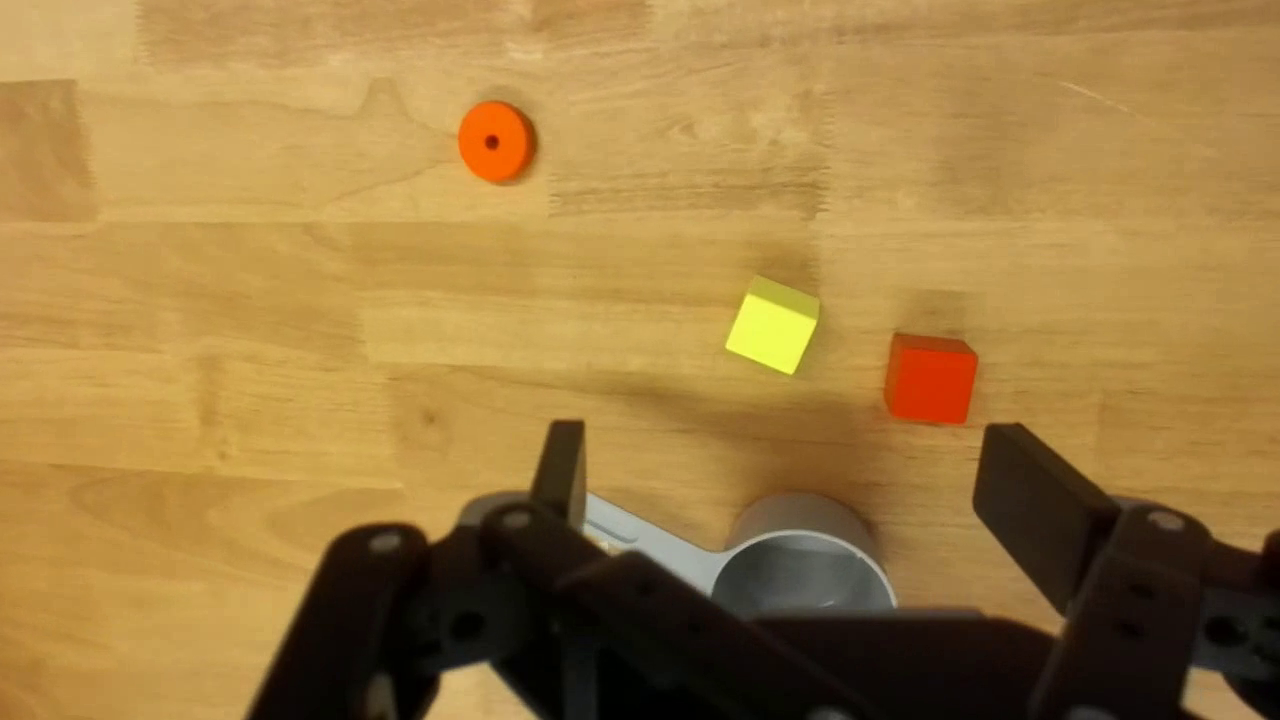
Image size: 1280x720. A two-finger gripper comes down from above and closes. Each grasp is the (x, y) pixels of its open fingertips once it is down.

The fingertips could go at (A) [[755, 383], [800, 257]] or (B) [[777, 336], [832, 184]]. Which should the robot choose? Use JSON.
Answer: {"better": "A", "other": "finger_hits_object"}

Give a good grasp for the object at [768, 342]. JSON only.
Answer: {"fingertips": [[719, 298], [828, 341]]}

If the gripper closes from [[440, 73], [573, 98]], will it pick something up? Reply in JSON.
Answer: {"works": false, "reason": "slips"}

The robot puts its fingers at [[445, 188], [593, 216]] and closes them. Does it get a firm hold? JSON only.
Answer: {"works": false, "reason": "misses"}

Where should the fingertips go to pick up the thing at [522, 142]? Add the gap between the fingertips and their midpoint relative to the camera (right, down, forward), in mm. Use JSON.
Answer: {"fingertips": [[498, 201], [500, 78]], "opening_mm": 58, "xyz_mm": [-71, -109, 360]}

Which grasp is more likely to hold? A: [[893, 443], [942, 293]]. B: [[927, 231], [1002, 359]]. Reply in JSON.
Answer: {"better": "A", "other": "slips"}

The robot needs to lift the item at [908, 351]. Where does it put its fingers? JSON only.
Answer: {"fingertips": [[863, 366], [985, 377]]}

